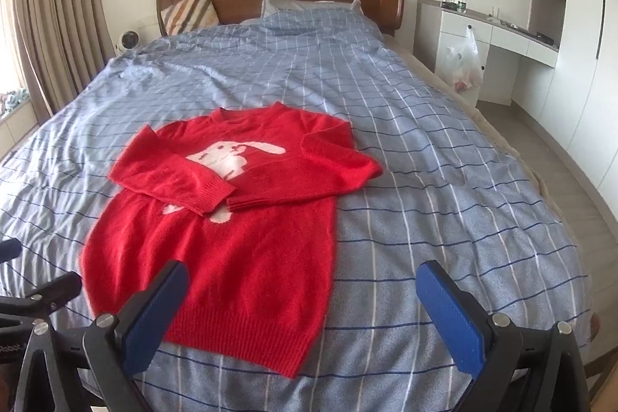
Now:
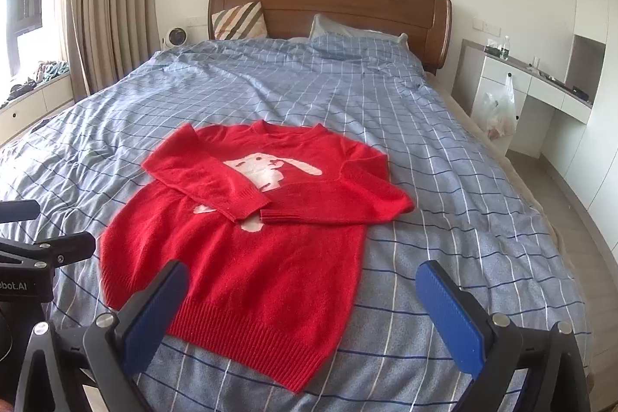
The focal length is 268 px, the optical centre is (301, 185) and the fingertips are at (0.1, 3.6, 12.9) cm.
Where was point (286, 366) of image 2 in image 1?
[276, 352]
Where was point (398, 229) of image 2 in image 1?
[369, 195]
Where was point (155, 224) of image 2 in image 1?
[128, 232]
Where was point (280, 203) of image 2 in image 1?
[245, 189]
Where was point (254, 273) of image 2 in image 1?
[228, 264]
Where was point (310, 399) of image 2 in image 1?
[307, 382]
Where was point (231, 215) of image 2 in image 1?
[199, 209]
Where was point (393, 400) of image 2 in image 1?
[391, 371]
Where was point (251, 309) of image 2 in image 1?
[232, 301]
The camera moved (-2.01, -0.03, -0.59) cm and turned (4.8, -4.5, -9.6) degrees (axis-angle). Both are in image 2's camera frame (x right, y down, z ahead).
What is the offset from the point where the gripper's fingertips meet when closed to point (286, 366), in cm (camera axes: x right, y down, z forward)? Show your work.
In image 1: (276, 352)
Lens distortion: too large to triangulate
Depth ≈ 21.1 cm
Right of the camera ≈ -1.4 cm
Down from the camera ≈ 17.0 cm
From the fingertips = (right, down, depth) − fingertips = (-1.4, 17.0, 21.1) − (0.1, 3.6, 12.9) = (-1.5, 13.4, 8.2) cm
If I closed now, would that point be between the fingertips? no
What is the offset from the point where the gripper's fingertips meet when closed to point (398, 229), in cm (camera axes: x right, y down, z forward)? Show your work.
In image 1: (369, 195)
Lens distortion: too large to triangulate
Depth ≈ 35.2 cm
Right of the camera ≈ 13.5 cm
Down from the camera ≈ 6.0 cm
From the fingertips = (right, down, depth) − fingertips = (13.5, 6.0, 35.2) − (0.1, 3.6, 12.9) = (13.4, 2.4, 22.3) cm
If I closed now, would that point be between the fingertips? no
